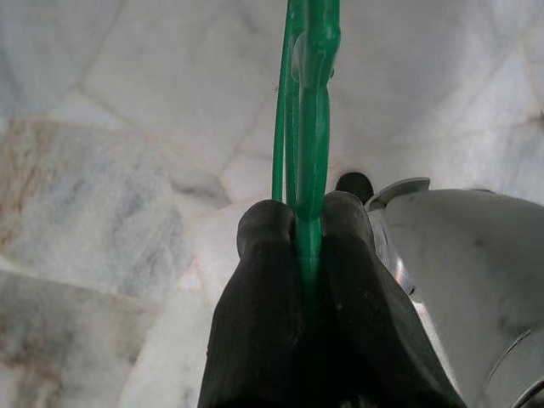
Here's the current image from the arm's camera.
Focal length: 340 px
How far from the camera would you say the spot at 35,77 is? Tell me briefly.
Around 63.9 cm.

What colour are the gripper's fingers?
The gripper's fingers are black.

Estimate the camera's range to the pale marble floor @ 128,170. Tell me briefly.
Around 65.0 cm.

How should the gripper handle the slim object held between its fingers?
It should keep a steady, gentle grip on it so that it neither slips out nor gets crushed.

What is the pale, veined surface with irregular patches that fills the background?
It is a stone floor that looks like marble.

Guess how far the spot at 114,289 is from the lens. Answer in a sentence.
Its depth is about 68.6 cm.

